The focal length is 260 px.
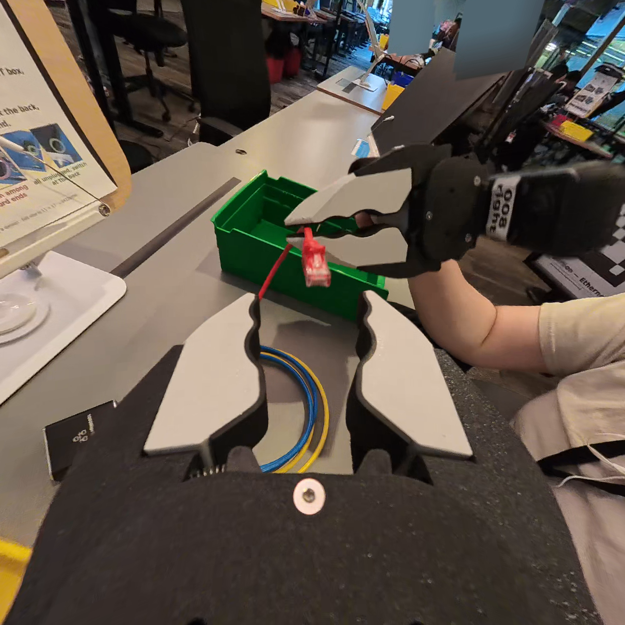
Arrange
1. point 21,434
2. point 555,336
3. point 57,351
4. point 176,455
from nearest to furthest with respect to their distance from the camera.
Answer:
point 176,455, point 21,434, point 57,351, point 555,336

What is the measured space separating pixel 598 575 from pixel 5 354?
0.63 m

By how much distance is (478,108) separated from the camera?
1.56 m

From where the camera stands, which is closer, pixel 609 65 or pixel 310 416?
pixel 310 416

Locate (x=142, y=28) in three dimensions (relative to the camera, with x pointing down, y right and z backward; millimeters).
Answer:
(-2083, -1248, -1921)

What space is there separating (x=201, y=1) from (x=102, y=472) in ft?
5.03

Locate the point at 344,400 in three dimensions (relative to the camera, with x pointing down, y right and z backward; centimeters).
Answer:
(12.4, 4.5, -37.1)

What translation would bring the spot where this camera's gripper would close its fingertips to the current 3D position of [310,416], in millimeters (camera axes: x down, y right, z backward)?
(139, -1, -184)

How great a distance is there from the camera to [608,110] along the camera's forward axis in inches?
151.41

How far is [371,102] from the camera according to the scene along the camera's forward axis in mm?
1650

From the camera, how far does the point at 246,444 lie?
0.07 metres

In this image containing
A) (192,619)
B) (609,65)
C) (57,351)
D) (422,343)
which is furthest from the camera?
(609,65)

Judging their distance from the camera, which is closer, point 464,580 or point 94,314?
point 464,580

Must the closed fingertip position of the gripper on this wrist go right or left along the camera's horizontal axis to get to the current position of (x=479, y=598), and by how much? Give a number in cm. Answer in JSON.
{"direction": "right", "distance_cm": 2.6}

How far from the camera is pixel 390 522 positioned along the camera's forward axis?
46 millimetres

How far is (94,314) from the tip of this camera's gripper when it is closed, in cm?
35.1

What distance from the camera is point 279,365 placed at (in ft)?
1.24

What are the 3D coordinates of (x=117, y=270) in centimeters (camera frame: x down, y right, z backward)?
(-6.6, -30.1, -40.5)

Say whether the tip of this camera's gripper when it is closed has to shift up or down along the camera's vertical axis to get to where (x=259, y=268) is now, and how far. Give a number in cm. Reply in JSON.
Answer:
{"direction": "up", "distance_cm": 6.4}

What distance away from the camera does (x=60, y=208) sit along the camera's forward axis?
25.0cm

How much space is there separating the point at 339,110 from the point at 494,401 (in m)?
1.58

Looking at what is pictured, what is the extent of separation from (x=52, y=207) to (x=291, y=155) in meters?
0.81

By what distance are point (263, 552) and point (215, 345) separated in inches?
2.41

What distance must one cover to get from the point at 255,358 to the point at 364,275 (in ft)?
1.56

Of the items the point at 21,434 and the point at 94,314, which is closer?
the point at 21,434

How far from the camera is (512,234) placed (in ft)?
0.55

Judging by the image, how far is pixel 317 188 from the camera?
0.80 metres
